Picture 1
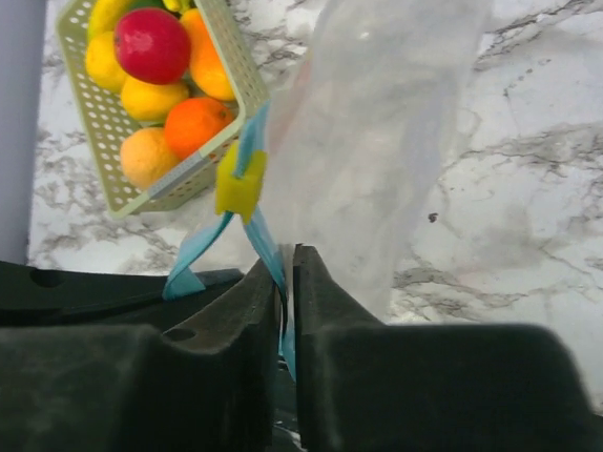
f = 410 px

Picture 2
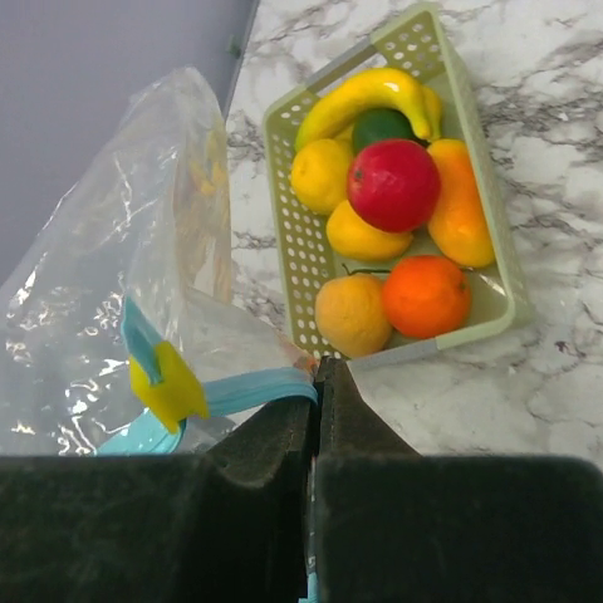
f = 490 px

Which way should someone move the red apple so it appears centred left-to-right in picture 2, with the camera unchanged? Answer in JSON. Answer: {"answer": "left"}
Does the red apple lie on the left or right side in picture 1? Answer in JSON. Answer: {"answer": "left"}
